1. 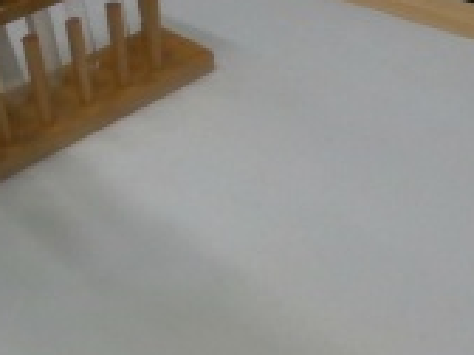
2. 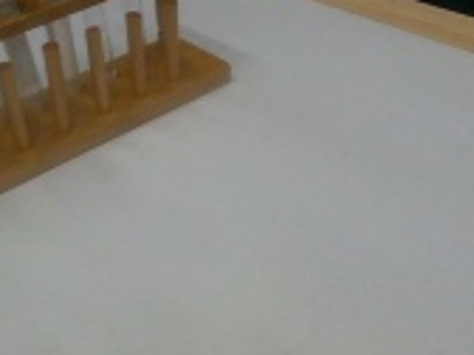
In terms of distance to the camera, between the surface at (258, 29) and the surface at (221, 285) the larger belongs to the surface at (258, 29).
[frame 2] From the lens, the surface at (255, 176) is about 37.4 centimeters away.
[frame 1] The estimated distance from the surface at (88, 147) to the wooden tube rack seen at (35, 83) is 5.2 centimeters.
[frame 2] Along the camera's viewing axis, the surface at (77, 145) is 38.3 centimeters out.
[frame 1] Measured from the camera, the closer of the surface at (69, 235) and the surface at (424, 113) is the surface at (69, 235).
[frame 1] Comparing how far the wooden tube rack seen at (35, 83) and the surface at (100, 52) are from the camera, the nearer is the wooden tube rack seen at (35, 83).
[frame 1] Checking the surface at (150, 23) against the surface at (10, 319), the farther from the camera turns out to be the surface at (150, 23).
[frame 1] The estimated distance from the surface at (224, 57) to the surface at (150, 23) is 6.8 centimeters.
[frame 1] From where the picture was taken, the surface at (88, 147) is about 38.6 centimeters away.
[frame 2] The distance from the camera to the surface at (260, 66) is 48.0 centimeters.
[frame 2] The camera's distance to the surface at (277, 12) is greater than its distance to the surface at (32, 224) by 21.6 centimeters.
